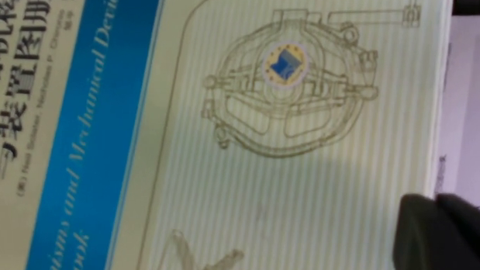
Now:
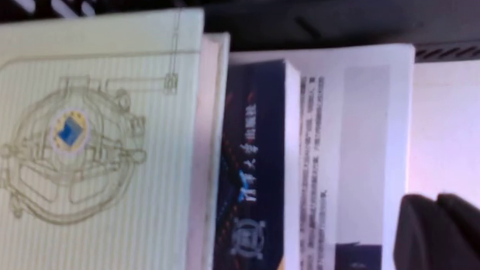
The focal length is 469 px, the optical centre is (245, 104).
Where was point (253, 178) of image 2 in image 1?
hidden
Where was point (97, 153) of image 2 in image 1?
[317, 87]
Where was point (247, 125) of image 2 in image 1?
hidden
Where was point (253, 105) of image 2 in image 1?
hidden
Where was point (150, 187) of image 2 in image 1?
[384, 126]
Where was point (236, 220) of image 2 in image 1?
hidden
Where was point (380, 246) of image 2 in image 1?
out of view
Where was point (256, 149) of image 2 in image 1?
hidden
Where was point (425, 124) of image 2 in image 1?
out of view
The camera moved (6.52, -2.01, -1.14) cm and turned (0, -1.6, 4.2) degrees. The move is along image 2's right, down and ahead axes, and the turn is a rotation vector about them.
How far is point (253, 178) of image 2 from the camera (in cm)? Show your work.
In image 1: hidden, so can't triangulate
Estimated depth ≈ 17.2 cm
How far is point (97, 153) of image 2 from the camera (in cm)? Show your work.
In image 1: (317, 87)
Lens distortion: small
Without the rotation = (317, 87) rotated by (0, 1.6, -4.2) degrees = (329, 81)
Parallax in x = 329 − 97 = 232 px
Pixels from centre = 329 − 245 = 84 px
Depth = (focal length × move right − pixels from centre × move ahead) / parallax = (469 × 6.52 − 84 × (-1.14)) / 232 = (3057.88 − (-95.76)) / 232 = 3153.64 / 232 = 13.6 cm
